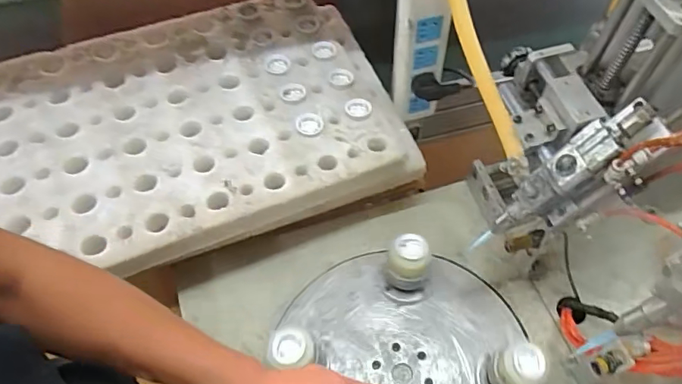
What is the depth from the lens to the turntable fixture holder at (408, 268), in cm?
63.4
